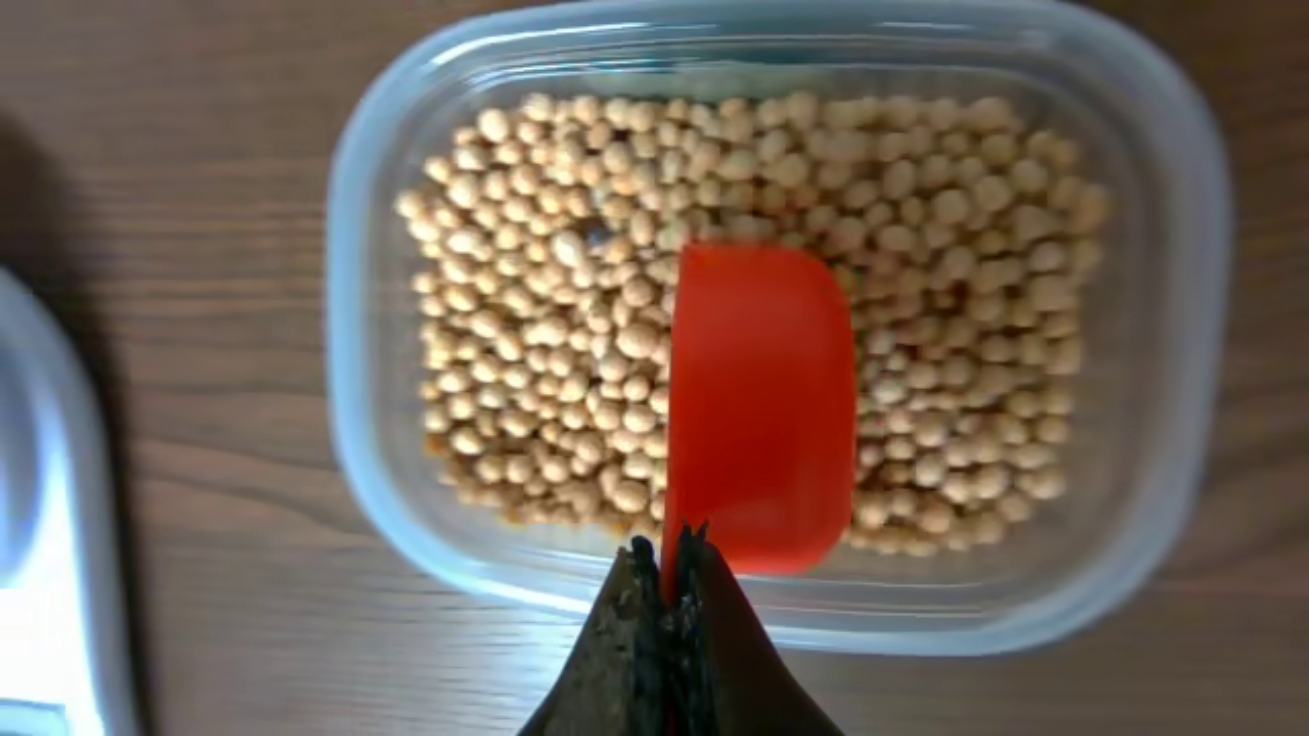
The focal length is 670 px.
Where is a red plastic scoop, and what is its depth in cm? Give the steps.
Position in the image: (761, 420)
Opposite edges: (755, 571), (771, 249)
Size in pixels = sqrt((771 - 755)^2 + (571 - 249)^2) = 322 px
Actual size: about 5.6 cm
Depth = focal length * actual size / size in pixels = 670 * 5.6 / 322 = 11.7 cm
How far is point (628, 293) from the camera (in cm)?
14.3
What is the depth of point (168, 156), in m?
0.216
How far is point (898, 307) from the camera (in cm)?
13.6
